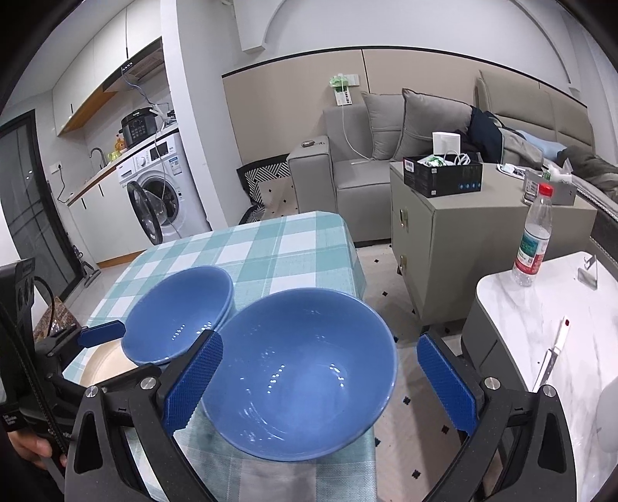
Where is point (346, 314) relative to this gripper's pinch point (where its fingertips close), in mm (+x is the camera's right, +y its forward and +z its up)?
(24, 99, -9)

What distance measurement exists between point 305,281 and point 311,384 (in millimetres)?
196

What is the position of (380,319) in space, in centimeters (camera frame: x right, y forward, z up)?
(5.1, 19.4, -4.5)

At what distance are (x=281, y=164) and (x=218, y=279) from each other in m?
1.607

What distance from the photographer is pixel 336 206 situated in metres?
1.092

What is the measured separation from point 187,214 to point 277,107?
0.985 metres

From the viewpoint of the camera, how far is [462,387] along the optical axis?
6.6 centimetres

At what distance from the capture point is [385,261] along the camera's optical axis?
111.7 centimetres

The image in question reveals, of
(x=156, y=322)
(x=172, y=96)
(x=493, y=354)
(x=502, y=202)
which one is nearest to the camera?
(x=156, y=322)

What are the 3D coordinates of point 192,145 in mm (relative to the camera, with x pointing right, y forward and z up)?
(-744, 1103, 709)

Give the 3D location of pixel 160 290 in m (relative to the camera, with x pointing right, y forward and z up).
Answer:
(-0.237, 0.292, -0.034)

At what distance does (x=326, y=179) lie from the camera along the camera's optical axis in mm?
1003

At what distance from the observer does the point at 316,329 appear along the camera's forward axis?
249 mm

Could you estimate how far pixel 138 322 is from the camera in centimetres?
25.0

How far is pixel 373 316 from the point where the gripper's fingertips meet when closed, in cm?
8.5

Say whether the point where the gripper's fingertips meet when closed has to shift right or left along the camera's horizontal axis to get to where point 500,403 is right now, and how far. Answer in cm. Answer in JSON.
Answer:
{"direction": "right", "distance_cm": 5.9}

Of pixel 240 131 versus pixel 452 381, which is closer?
pixel 452 381

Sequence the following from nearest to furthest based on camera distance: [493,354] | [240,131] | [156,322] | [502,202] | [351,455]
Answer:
[351,455] < [156,322] < [493,354] < [502,202] < [240,131]

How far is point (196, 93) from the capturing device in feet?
3.185

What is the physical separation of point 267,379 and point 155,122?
187.5 centimetres

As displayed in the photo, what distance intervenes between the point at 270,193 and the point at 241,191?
254mm

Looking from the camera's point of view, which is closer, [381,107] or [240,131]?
[381,107]

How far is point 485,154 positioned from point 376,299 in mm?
935

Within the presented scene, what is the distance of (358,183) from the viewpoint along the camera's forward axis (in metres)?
1.038

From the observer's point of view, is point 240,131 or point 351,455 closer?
point 351,455

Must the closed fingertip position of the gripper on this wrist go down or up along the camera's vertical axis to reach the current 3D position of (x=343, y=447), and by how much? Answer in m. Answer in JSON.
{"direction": "down", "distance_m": 0.076}

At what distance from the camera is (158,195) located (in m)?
1.229
